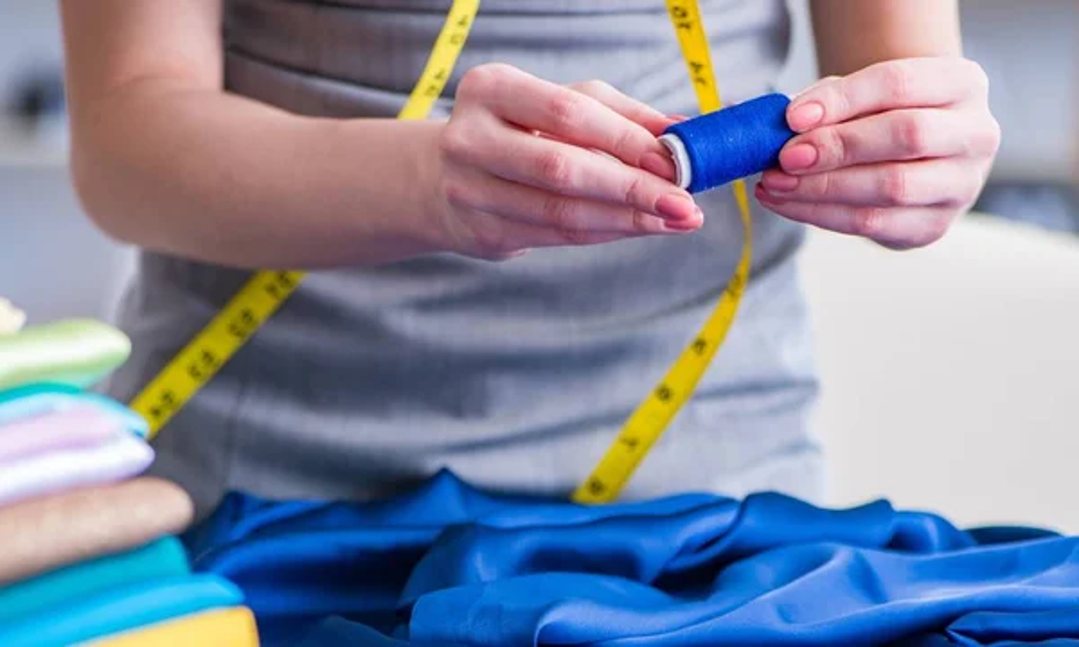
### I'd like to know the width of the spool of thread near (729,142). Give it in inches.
1.3 inches.

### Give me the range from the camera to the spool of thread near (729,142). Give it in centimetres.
115.9 centimetres.

